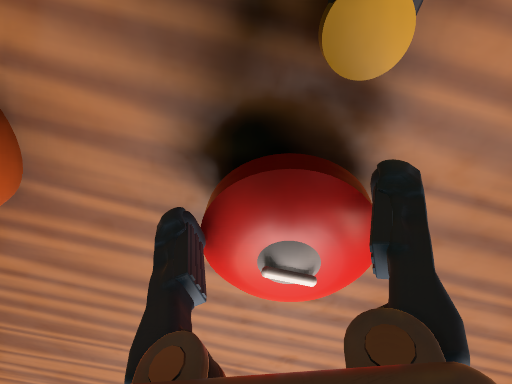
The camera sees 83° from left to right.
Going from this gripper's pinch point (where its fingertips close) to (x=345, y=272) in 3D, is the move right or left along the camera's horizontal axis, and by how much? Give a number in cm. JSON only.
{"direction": "right", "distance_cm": 3.0}

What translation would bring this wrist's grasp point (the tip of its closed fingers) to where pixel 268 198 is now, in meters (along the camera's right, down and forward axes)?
(-0.005, -0.003, -0.010)

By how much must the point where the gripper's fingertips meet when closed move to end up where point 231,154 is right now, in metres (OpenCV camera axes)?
(-0.023, -0.025, 0.022)

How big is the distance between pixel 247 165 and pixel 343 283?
7.3cm

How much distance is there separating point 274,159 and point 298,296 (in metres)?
0.069

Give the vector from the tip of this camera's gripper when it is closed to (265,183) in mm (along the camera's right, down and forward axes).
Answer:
(-6, -9, -10)

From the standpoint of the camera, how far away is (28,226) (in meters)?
0.184

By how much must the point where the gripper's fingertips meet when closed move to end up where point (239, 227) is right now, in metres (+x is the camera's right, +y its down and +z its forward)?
(-0.017, 0.009, -0.003)

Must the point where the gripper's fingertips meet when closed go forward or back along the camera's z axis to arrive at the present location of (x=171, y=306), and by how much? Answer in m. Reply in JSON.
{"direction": "back", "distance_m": 0.037}

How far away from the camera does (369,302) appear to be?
0.205 m

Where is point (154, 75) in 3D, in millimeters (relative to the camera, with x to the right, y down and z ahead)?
(-44, -51, 125)

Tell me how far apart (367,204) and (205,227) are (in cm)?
7.0

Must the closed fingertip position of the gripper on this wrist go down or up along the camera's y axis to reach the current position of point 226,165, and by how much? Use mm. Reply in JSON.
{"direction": "up", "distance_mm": 19}

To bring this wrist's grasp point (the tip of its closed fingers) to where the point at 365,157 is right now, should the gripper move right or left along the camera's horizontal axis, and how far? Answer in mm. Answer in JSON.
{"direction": "right", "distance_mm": 44}

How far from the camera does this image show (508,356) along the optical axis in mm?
234

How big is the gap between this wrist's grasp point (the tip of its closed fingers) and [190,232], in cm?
3.9

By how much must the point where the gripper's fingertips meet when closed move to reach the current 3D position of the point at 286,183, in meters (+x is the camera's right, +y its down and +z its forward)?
(0.002, -0.009, -0.011)

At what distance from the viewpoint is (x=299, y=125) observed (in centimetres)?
13.4

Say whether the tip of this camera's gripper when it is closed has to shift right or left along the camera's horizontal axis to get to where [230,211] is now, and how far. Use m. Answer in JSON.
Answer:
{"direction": "left", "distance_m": 0.021}

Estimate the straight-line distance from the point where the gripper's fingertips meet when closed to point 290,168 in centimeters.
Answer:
1.8
